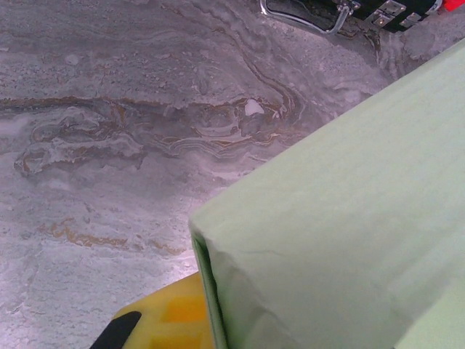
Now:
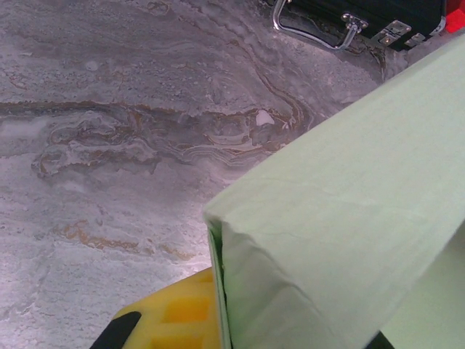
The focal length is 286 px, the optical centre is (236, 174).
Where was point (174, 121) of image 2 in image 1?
[159, 114]
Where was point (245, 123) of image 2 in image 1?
[233, 113]
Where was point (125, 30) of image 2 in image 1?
[105, 20]
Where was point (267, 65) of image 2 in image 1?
[255, 53]
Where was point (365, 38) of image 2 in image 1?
[358, 19]
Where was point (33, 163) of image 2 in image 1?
[15, 163]
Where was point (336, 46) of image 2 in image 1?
[328, 29]
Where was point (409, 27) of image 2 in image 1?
[403, 7]
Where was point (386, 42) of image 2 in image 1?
[380, 23]
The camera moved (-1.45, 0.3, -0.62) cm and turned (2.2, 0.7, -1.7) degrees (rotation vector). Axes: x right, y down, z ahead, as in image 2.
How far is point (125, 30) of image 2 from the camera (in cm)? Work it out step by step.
Same point in image 1: (105, 20)
Lens distortion: small
Corrected for the turn = (105, 20) rotated by (-2.2, -0.7, 1.7) degrees = (108, 29)
Shift in x = 108 - 125 = -17 px
Pixels from centre = 108 - 236 = -128 px
Depth = (focal length · move right - pixels from centre · move ahead) / shift = (286 · (-1.45) - (-128) · (-0.62)) / (-17) = (-414.7 - 79.36) / (-17) = -494.06 / (-17) = 29.1 cm
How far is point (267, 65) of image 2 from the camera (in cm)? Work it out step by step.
Same point in image 1: (255, 53)
Lens distortion: small
Corrected for the turn = (255, 53) rotated by (-2.2, -0.7, 1.7) degrees = (255, 66)
Shift in x = 255 - 267 = -12 px
Pixels from centre = 255 - 236 = 19 px
Depth = (focal length · move right - pixels from centre · move ahead) / shift = (286 · (-1.45) - 19 · (-0.62)) / (-12) = (-414.7 - (-11.78)) / (-12) = -402.92 / (-12) = 33.6 cm
